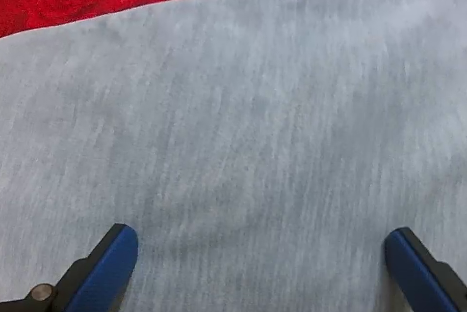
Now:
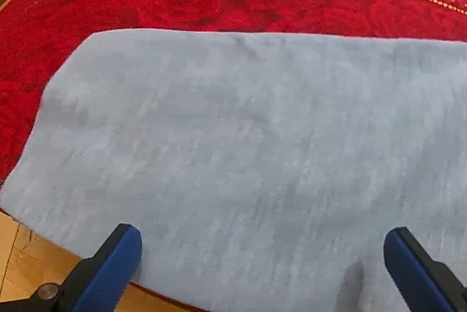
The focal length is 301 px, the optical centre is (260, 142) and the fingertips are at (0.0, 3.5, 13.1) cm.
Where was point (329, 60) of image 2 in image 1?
[205, 23]
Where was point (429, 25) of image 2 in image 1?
out of view
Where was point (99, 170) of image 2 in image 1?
out of view
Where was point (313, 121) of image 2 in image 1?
[174, 106]
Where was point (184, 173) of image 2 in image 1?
[38, 189]
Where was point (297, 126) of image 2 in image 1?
[154, 116]
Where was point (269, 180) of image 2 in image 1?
[124, 192]
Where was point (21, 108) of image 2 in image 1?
out of view
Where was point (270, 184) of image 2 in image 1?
[126, 199]
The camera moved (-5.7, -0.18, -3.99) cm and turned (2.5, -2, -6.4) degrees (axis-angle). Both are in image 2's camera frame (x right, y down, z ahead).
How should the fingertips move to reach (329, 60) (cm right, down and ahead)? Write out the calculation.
In image 1: (205, 23)
Lens distortion: small
With the camera's turn undone = (205, 23) rotated by (-2.5, 2, 6.4) degrees = (229, 34)
Disparity in x = 229 − 329 = -100 px
Pixels from centre = 229 − 260 = -31 px
Depth = (focal length × move right − pixels from centre × move ahead) / disparity = (301 × (-5.7) − (-31) × (-3.99)) / (-100) = (-1715.7 − 123.69) / (-100) = -1839.39 / (-100) = 18.4 cm
Right of the camera ≈ 4.4 cm
Down from the camera ≈ -5.2 cm
From the fingertips = (right, down, depth) − fingertips = (4.4, -5.2, 18.4) − (0.0, 3.5, 13.1) = (4.4, -8.7, 5.3) cm
Would closing now pinch that exact spot? no
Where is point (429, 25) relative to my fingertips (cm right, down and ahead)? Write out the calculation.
In image 1: out of view, so can't triangulate
Depth ≈ 22.4 cm
Right of the camera ≈ 15.3 cm
Down from the camera ≈ -10.5 cm
From the fingertips = (right, down, depth) − fingertips = (15.3, -10.5, 22.4) − (0.0, 3.5, 13.1) = (15.3, -14.0, 9.3) cm
Would closing now pinch that exact spot? no
